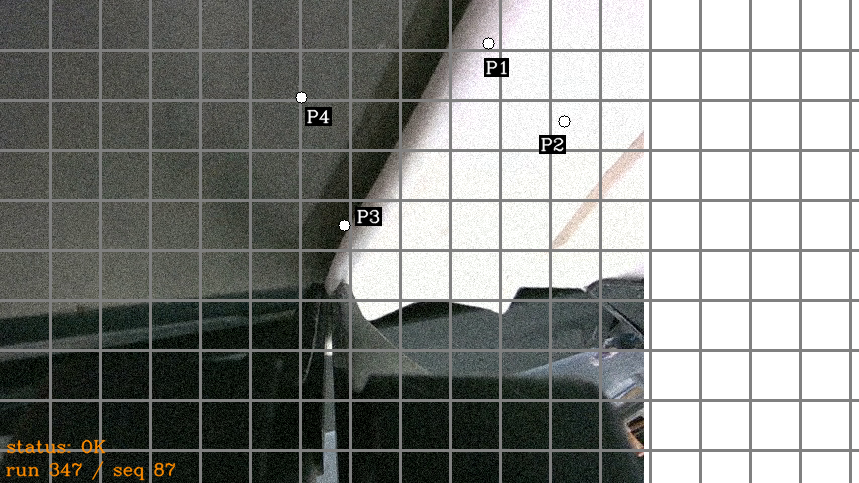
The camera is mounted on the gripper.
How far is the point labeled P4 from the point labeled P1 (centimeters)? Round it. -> around 5 centimetres
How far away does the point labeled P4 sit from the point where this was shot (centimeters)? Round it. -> around 10 centimetres
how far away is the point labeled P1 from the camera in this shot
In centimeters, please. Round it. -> around 11 centimetres
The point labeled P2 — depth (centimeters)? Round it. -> around 14 centimetres
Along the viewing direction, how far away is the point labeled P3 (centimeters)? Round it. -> around 14 centimetres
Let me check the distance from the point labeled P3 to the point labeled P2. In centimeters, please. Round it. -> around 9 centimetres
